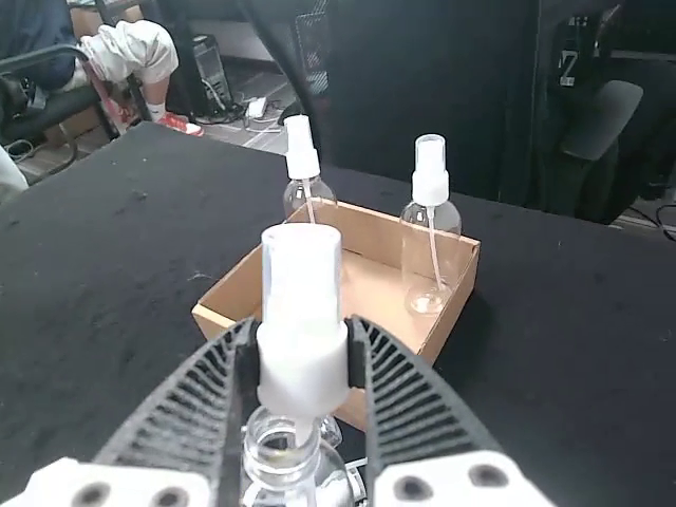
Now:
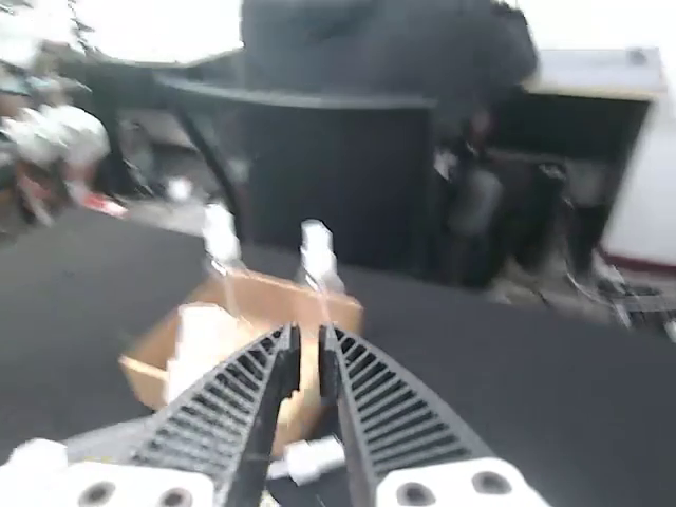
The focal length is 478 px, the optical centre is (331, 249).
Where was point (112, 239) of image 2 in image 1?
[185, 158]
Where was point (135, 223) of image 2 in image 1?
[210, 140]
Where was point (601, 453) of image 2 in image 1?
out of view
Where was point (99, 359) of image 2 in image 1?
[172, 300]
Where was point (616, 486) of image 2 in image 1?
out of view
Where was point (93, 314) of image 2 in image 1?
[165, 245]
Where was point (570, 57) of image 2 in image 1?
out of view
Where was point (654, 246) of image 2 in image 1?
out of view
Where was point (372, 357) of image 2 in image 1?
on the gripper
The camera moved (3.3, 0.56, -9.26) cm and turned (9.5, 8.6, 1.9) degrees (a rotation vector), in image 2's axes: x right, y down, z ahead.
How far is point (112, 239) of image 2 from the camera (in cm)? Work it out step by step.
In image 1: (185, 158)
Lens distortion: small
Corrected for the turn = (185, 158) rotated by (-9.5, -8.6, -1.9) degrees = (104, 242)
Shift in x = 104 - 112 = -8 px, too small to triangulate
Depth by eye ~ 59.1 cm
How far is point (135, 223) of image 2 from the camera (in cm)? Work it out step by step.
In image 1: (210, 140)
Lens distortion: small
Corrected for the turn = (210, 140) rotated by (-9.5, -8.6, -1.9) degrees = (131, 223)
Shift in x = 131 - 135 = -4 px, too small to triangulate
Depth by eye ~ 62.0 cm
